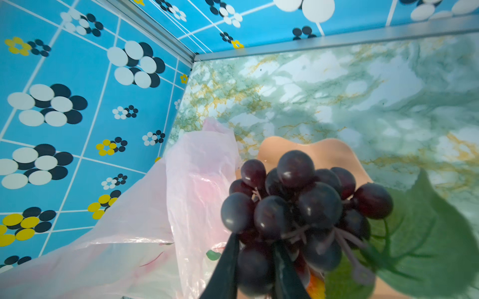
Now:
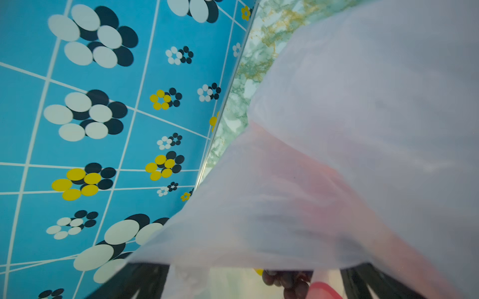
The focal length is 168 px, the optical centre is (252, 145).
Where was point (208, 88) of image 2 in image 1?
[153, 134]
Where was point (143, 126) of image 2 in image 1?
[88, 170]
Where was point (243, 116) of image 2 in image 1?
hidden
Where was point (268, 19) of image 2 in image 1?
[194, 88]
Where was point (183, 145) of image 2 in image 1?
[127, 183]
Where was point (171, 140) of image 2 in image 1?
[116, 181]
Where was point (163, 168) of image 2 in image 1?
[107, 207]
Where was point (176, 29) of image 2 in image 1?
[122, 94]
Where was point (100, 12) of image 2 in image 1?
[55, 87]
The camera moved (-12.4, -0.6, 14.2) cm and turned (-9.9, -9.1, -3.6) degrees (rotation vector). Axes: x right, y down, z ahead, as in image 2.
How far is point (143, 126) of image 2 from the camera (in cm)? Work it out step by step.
Same point in image 1: (88, 170)
Lens distortion: small
Corrected for the turn = (88, 170) rotated by (9.9, 9.1, 3.6) degrees = (134, 131)
Shift in x = 134 − 143 = -9 px, too small to triangulate
Estimated depth ≈ 40.9 cm
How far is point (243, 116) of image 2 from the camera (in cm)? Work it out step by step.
Same point in image 1: hidden, so can't triangulate
Estimated depth ≈ 38.7 cm
